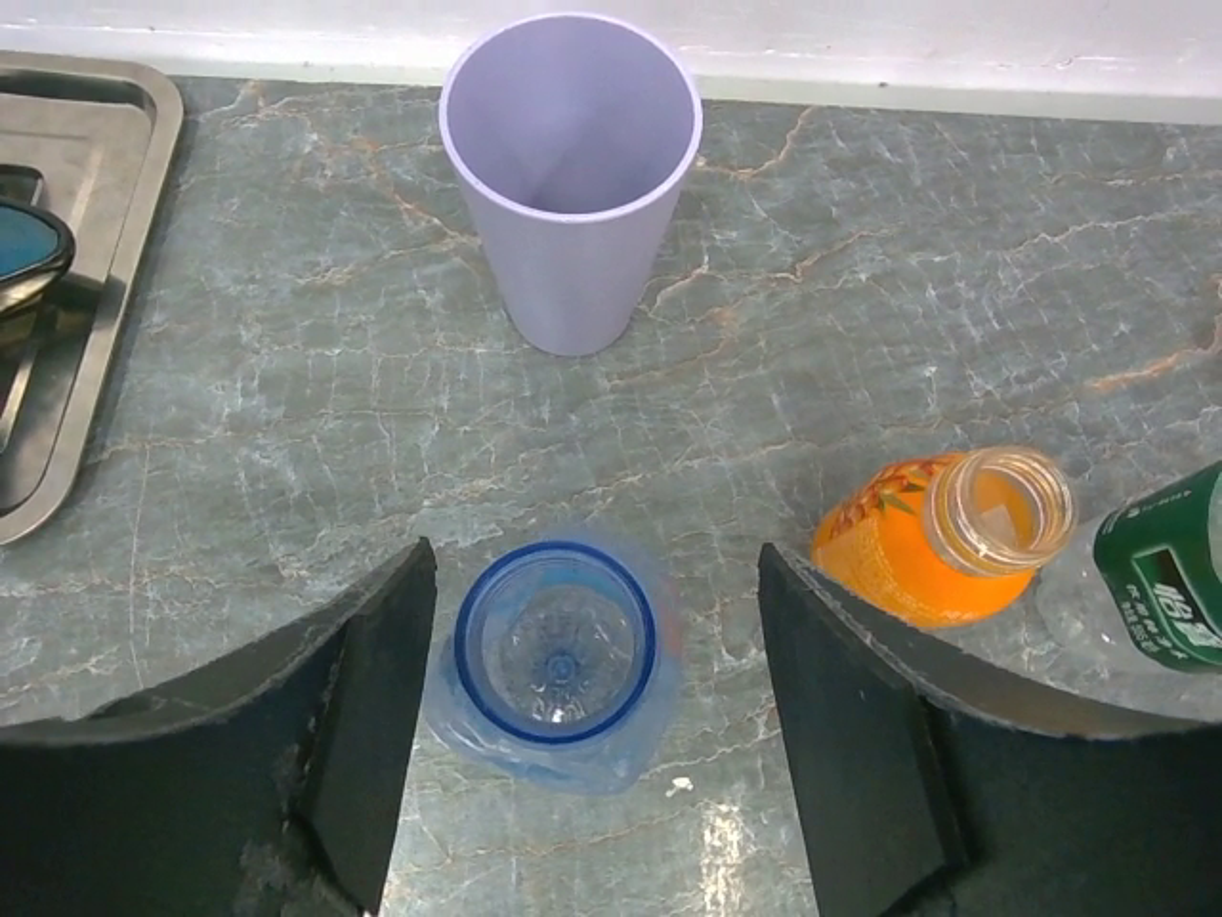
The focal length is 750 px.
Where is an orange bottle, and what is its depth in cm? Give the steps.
Pixel: (944, 539)
Edges: (928, 458), (960, 624)
Apparent span = √((960 - 928)² + (624 - 458)²) = 169 px
Physical span ≈ 5.8 cm
Depth = focal length · physical span / apparent span = 750 · 5.8 / 169 = 25.7 cm
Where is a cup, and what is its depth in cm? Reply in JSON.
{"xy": [569, 113], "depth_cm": 29.1}
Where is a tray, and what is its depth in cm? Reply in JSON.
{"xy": [86, 125], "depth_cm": 38.5}
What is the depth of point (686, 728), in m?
0.310
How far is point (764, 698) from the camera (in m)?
0.315
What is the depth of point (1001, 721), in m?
0.066
